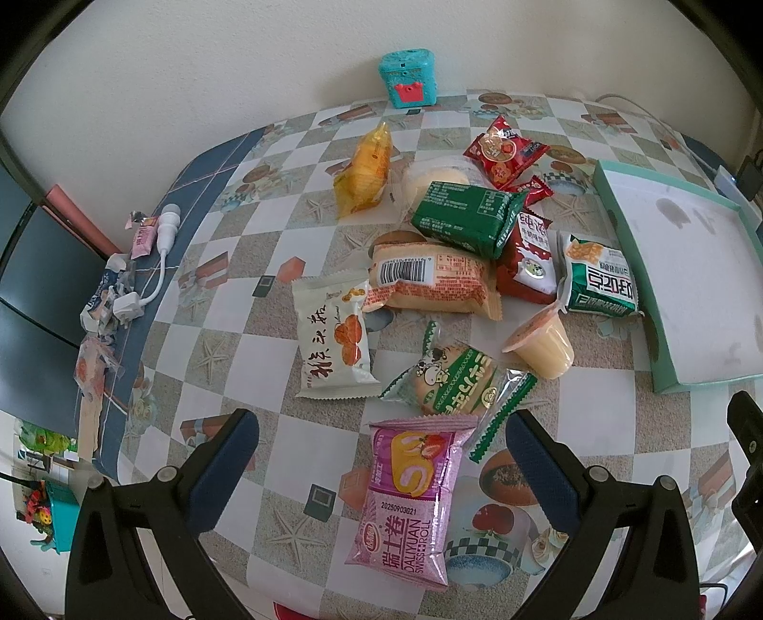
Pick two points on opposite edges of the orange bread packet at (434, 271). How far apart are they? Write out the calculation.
Real size ≈ 4.8 cm
Edge pixels: (432, 310), (436, 243)
Size in pixels = √((436 − 432)² + (310 − 243)²) = 67 px
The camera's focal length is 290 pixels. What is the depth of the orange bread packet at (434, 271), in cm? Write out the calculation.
Distance from the camera = focal length × real size ÷ size in pixels = 290 × 4.8 ÷ 67 = 20.8 cm
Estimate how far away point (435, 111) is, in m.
0.343
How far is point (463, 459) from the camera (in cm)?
16.7
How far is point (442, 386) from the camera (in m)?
0.171
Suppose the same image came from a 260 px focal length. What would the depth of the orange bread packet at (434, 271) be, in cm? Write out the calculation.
Distance from the camera = focal length × real size ÷ size in pixels = 260 × 4.8 ÷ 67 = 18.6 cm
